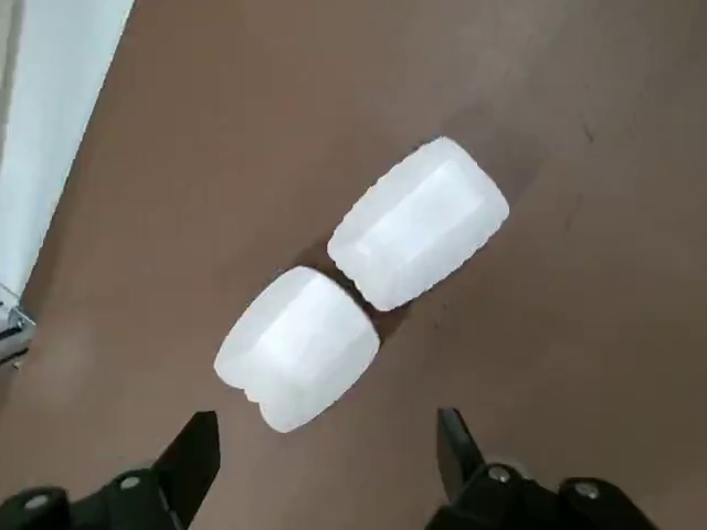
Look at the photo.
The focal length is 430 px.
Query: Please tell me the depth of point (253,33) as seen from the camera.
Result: about 35.3 centimeters
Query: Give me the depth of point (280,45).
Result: about 35.0 centimeters
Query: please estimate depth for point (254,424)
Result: about 45.3 centimeters
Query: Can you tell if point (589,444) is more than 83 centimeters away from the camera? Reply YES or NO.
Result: NO
